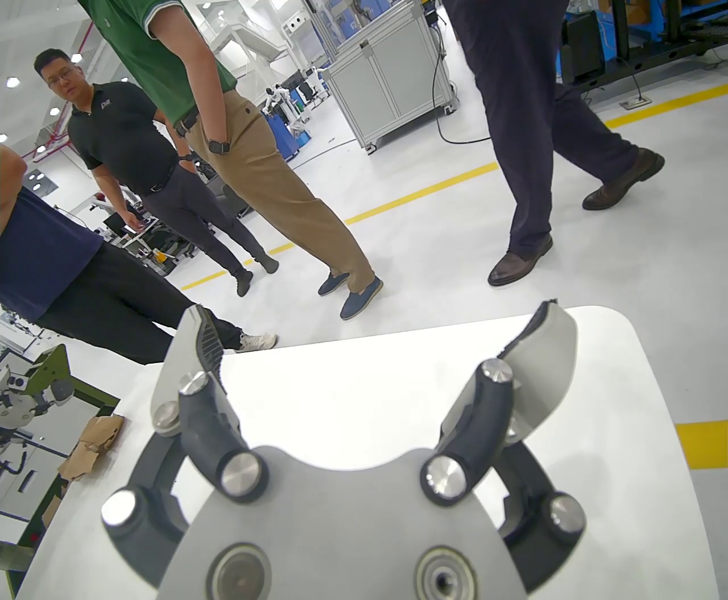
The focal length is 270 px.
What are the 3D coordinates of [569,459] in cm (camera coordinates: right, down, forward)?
(16.1, 12.7, 19.2)

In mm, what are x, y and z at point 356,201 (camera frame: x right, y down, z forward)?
(-9, -709, 2142)

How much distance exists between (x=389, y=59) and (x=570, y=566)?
9.263 feet

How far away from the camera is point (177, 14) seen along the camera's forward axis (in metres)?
0.67

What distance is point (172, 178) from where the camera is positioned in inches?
56.85

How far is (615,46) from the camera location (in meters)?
1.24

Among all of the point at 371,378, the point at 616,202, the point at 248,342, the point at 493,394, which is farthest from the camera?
the point at 248,342

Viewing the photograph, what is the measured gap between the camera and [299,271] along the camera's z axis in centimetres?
192.0

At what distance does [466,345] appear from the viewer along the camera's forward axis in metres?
0.30

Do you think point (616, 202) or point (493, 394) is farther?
point (616, 202)

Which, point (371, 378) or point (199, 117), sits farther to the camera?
point (199, 117)

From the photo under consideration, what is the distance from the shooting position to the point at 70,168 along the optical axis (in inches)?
148.08

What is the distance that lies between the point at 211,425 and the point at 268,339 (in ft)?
5.10

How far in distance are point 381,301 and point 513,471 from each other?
4.033ft

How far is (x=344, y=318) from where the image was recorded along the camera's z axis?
1328 mm

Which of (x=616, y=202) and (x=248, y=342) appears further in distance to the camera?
(x=248, y=342)

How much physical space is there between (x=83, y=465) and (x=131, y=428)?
11.3 centimetres

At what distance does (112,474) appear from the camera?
18.93 inches

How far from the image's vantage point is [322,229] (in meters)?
1.12

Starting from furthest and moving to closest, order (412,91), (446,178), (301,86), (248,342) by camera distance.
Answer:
(301,86) > (412,91) > (446,178) > (248,342)

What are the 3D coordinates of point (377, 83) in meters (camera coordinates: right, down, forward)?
(0.177, -1.759, 2.208)

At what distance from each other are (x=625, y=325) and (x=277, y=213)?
105.2 centimetres

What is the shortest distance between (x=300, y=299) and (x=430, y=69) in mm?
2119
